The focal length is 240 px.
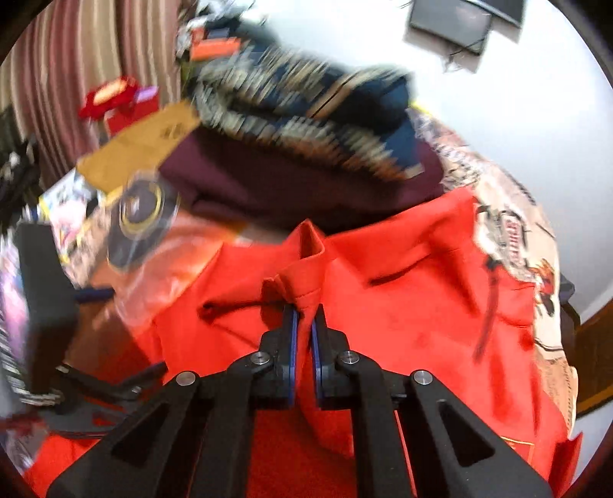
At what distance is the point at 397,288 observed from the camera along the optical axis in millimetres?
169

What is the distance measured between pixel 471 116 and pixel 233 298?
54.29 inches

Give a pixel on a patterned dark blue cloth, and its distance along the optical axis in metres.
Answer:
(307,114), 0.162 metres

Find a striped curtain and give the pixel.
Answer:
[58, 77]

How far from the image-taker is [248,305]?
0.452 feet

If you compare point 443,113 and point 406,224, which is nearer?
point 406,224

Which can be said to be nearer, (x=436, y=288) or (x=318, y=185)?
(x=436, y=288)

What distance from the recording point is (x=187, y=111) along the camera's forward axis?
58.4cm

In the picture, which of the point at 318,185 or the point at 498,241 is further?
the point at 498,241

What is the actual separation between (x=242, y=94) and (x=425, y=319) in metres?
0.236

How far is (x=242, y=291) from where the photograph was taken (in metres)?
0.138

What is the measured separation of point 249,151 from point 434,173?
0.620 feet

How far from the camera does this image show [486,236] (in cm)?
26.0

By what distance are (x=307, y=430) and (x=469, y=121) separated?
1.406 m

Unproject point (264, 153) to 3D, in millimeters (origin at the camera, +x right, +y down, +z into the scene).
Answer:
(-32, -91, 199)

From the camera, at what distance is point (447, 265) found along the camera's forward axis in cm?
18.3

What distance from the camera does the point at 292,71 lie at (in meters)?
0.146

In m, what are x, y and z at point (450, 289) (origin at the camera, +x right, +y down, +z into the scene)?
(0.132, 0.031, 0.175)

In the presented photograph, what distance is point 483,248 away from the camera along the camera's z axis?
0.238 m
